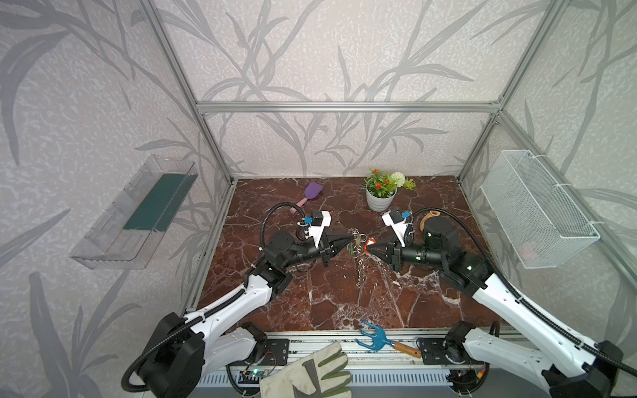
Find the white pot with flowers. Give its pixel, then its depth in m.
(381, 189), 0.993 m
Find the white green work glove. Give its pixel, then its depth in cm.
(323, 374), 70.9 cm
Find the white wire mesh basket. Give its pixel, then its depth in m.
(553, 234), 0.617 m
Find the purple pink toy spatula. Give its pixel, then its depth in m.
(313, 189), 1.175 m
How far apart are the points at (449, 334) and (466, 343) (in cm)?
6.6
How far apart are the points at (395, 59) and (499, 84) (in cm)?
41.2
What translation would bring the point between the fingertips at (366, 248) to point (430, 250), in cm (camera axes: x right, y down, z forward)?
13.9, -1.1, -8.9
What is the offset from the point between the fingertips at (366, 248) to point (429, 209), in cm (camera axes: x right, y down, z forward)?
15.0, -10.8, -5.3
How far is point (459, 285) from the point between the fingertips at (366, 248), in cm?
23.9
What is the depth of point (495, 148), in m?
1.028
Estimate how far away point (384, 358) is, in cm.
74.3
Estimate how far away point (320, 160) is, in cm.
120.1
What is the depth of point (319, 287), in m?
0.884
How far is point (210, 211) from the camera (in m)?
1.110
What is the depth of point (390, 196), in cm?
103.2
